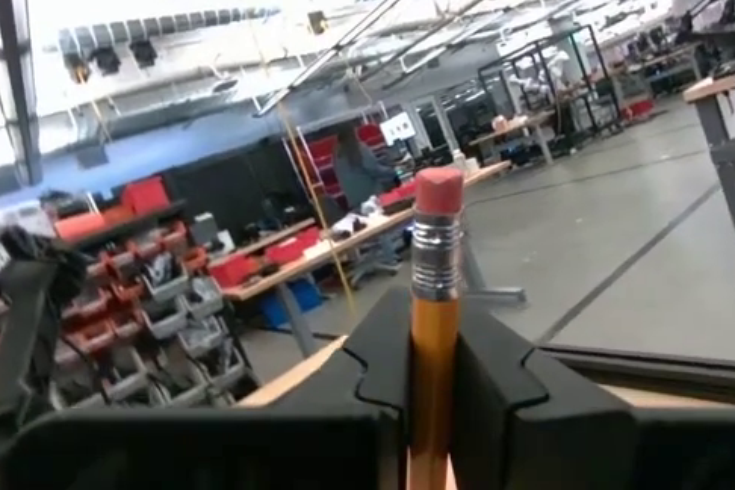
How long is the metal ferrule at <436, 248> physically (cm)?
1.3 cm
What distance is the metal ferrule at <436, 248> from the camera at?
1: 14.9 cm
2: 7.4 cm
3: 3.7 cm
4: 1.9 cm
2
